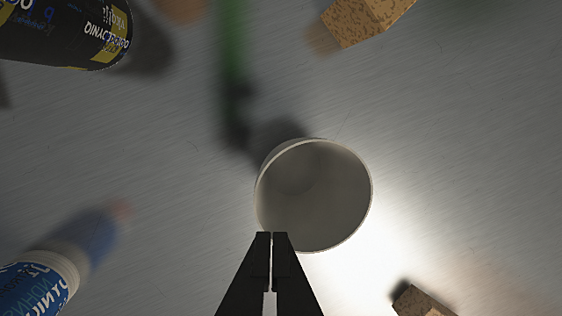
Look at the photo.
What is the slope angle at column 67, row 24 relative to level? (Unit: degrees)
90
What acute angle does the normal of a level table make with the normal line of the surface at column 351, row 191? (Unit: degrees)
80
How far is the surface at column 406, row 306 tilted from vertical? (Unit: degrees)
0
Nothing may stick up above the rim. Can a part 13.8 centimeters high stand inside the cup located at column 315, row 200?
no
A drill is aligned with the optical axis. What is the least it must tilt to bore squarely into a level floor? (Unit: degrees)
17
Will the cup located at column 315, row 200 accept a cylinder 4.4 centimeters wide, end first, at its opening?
yes
